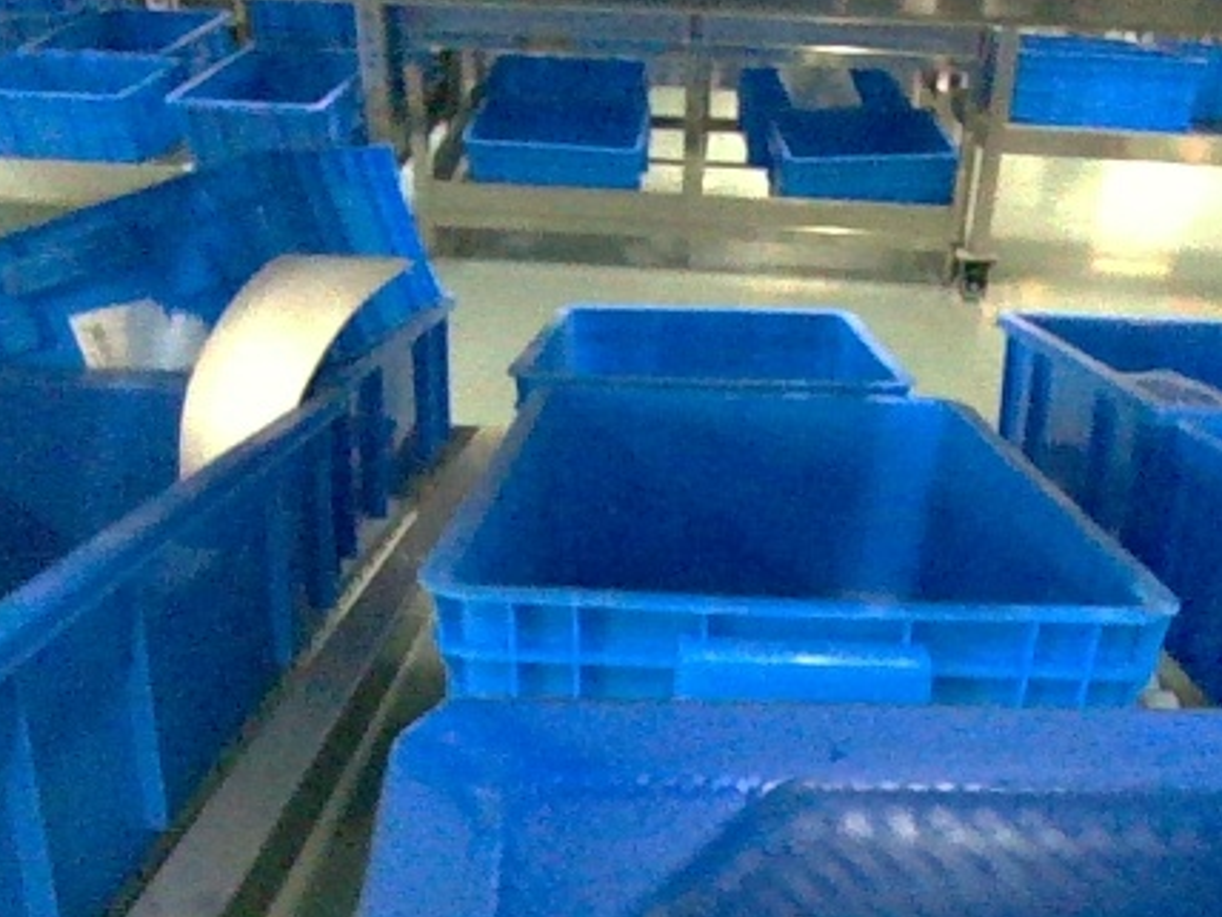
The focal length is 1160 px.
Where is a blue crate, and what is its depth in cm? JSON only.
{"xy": [903, 527], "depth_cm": 88.1}
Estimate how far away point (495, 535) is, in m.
0.587
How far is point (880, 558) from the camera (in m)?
0.889
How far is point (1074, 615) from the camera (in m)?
0.468
